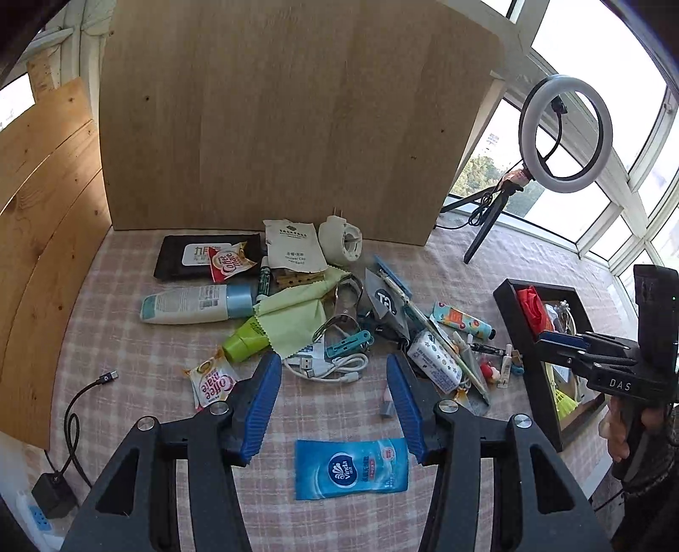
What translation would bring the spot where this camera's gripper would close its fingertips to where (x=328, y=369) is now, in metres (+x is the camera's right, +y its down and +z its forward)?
(-0.007, 0.051, 0.135)

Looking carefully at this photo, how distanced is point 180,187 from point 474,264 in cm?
53.1

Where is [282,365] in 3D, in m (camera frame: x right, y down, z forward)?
(-0.059, 0.086, 0.276)

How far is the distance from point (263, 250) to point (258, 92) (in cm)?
21.6

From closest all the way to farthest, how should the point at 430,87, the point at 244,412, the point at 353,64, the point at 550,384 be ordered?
1. the point at 244,412
2. the point at 353,64
3. the point at 430,87
4. the point at 550,384

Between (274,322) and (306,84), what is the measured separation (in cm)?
28.8

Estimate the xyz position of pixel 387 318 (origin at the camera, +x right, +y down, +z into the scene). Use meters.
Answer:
(0.058, 0.033, 0.285)

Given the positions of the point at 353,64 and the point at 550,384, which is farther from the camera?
the point at 550,384

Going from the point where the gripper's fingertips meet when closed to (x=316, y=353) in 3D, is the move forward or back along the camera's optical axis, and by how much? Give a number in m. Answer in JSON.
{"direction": "forward", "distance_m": 0.156}

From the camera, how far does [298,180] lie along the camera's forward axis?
0.333 m

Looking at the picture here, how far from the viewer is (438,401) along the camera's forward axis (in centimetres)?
7.8

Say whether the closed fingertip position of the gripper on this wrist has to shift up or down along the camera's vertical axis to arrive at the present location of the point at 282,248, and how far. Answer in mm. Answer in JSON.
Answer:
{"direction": "up", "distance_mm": 84}

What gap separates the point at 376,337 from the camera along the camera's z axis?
12.74 inches

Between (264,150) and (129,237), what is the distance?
0.834 ft

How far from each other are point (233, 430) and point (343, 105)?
0.344 m

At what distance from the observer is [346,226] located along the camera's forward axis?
340 mm

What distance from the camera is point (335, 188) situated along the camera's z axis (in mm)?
351

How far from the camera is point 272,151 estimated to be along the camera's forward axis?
0.298 m

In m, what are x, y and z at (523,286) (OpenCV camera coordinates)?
(0.360, -0.003, 0.404)

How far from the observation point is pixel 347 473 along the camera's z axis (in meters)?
0.216

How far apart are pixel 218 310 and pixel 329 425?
0.171 meters

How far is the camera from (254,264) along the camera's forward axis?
310 millimetres

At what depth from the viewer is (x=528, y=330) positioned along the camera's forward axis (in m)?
0.341

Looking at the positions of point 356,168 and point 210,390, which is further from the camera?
point 356,168

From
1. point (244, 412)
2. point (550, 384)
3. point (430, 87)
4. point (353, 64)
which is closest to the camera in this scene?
point (244, 412)

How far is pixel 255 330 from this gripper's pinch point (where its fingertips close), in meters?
0.161

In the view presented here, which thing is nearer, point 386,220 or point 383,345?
point 383,345
